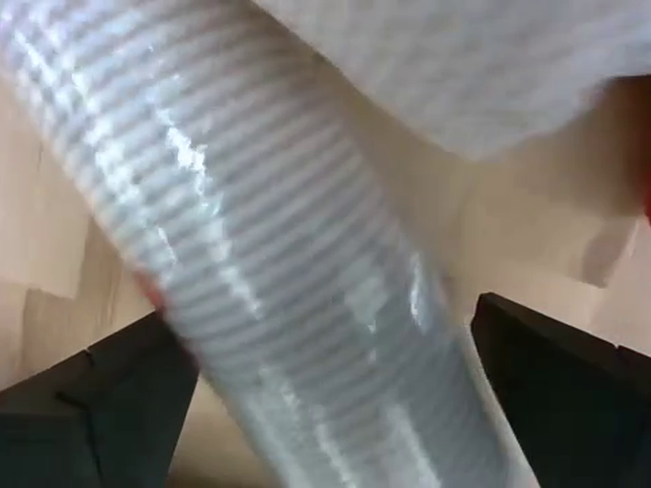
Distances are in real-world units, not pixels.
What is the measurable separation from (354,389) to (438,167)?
0.057 m

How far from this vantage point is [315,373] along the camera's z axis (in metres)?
0.087

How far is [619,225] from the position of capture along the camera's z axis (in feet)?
0.373

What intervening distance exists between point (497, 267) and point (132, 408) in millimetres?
91

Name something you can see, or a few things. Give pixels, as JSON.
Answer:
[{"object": "ribbed white tube", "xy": [270, 286]}]

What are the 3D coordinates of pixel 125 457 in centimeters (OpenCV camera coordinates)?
(-3.1, 3.3, 6.7)

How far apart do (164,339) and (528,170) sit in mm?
92

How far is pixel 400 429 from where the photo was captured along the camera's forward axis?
0.093 meters

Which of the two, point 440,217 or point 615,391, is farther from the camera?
point 440,217

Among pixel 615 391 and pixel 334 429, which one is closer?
pixel 615 391

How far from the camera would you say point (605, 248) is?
11.5 cm

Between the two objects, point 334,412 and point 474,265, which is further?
point 474,265

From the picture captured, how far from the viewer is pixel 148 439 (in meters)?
0.075

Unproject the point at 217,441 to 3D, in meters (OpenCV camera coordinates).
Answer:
(-0.031, 0.057, 0.127)

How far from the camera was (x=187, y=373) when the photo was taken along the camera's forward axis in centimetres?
9.2

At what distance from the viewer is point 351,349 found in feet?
0.287

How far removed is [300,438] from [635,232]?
0.097 metres

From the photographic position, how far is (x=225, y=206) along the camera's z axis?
77 millimetres
